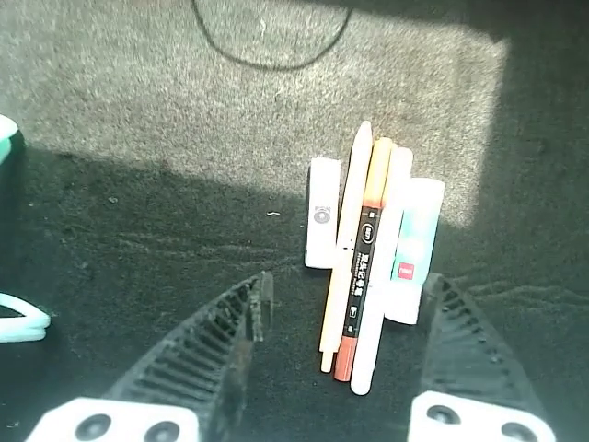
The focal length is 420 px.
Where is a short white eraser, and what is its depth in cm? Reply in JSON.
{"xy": [321, 226], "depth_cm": 24.1}
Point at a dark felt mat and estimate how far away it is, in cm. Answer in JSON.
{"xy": [138, 231], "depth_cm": 24.5}
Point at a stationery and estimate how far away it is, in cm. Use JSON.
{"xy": [369, 248], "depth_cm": 24.1}
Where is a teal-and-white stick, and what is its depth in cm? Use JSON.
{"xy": [416, 248], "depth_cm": 23.5}
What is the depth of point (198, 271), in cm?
24.5
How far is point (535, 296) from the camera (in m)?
0.25
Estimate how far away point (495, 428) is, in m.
0.07
